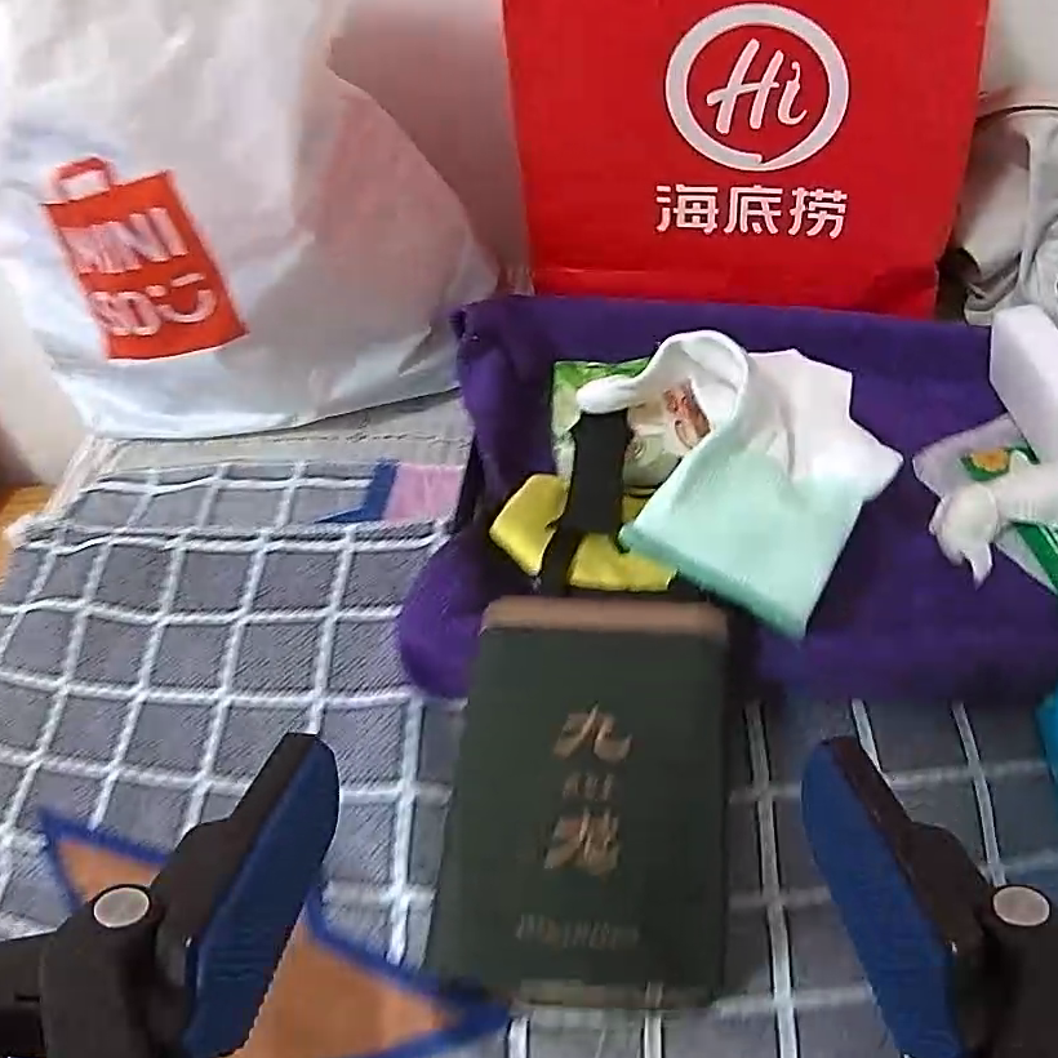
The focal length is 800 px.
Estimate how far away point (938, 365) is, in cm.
39.1
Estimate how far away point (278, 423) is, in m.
0.386
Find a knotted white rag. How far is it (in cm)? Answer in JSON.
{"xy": [995, 506], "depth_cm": 31.1}
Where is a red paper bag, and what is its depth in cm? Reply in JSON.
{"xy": [743, 72], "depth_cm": 30.5}
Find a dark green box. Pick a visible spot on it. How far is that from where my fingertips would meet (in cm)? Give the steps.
Where the fingertips would meet: at (568, 749), depth ≈ 13.1 cm
Dark green box: at (590, 807), depth ≈ 20.5 cm
Forward = object depth − fingertip depth = 20.5 − 13.1 = 7.4 cm
Right of the fingertips ≈ 0.6 cm
Down from the fingertips ≈ 3.6 cm
Distance = √(forward² + right² + down²) = √(7.4² + 0.6² + 3.6²) = 8.3 cm
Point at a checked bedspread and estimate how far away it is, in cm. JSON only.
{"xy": [170, 625], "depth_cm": 32.2}
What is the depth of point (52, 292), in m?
0.316
